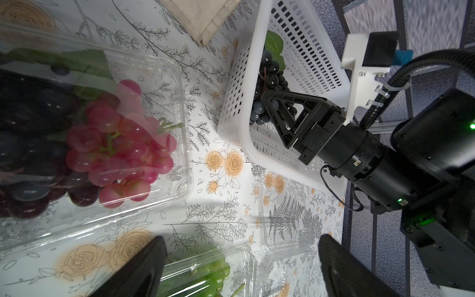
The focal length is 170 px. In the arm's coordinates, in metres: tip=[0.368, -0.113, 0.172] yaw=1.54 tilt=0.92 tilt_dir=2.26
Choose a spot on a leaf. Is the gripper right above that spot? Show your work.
Leaf: at (274, 42)
Going straight down, the gripper lands at: (153, 200)
Error right in the picture ≈ 0.144 m
Error up in the picture ≈ 0.219 m
Picture right, in the arm's axes = (cos(yaw), sin(yaw)) = (cos(1.54), sin(1.54)) = (0.031, 1.000)
Picture up, in the arm's axes = (-sin(yaw), cos(yaw)) = (-1.000, 0.031)
Move = error right · picture right + error up · picture up = 0.144 · (0.031, 1.000) + 0.219 · (-1.000, 0.031) = (-0.215, 0.151) m
Goal = tip + move = (0.368, -0.113) + (-0.215, 0.151) = (0.153, 0.038) m
Length of the move = √((-0.215)² + 0.151²) = 0.263 m
Lined up (within 0.02 m)? 0.263 ≥ 0.02, so no
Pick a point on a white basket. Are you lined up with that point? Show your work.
White basket: at (314, 74)
Going straight down, the gripper lands at: (153, 200)
Error right in the picture ≈ 0.311 m
Error up in the picture ≈ 0.229 m
Picture right, in the arm's axes = (cos(yaw), sin(yaw)) = (cos(1.54), sin(1.54)) = (0.031, 1.000)
Picture up, in the arm's axes = (-sin(yaw), cos(yaw)) = (-1.000, 0.031)
Move = error right · picture right + error up · picture up = 0.311 · (0.031, 1.000) + 0.229 · (-1.000, 0.031) = (-0.219, 0.318) m
Goal = tip + move = (0.368, -0.113) + (-0.219, 0.318) = (0.149, 0.205) m
Length of the move = √((-0.219)² + 0.318²) = 0.386 m
Lined up (within 0.02 m)? 0.386 ≥ 0.02, so no
